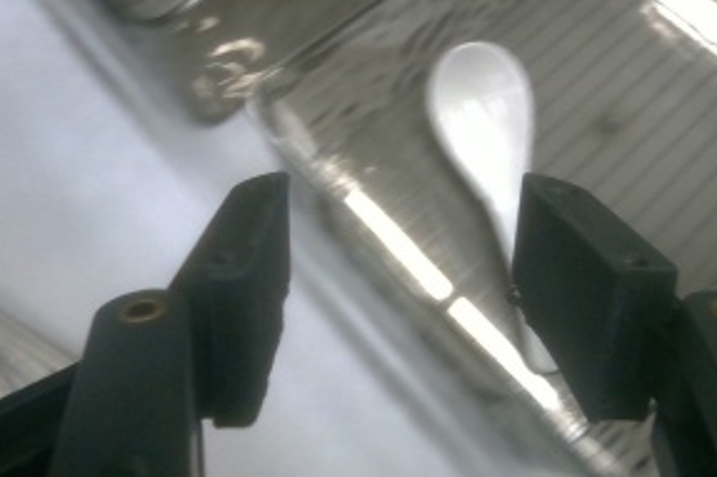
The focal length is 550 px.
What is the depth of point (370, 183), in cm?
23.7
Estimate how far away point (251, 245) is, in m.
0.076
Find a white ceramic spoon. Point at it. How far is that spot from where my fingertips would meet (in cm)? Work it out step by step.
Where the fingertips would meet: at (397, 209), depth: about 11.2 cm
White ceramic spoon: at (480, 98), depth: about 22.9 cm
Forward = object depth - fingertip depth = 22.9 - 11.2 = 11.7 cm
Right of the fingertips: about 4.5 cm
Down from the fingertips: about -4.0 cm
Straight-line distance = sqrt(forward^2 + right^2 + down^2) = sqrt(11.7^2 + 4.5^2 + (-4.0)^2) = 13.2 cm
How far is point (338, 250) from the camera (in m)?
0.227
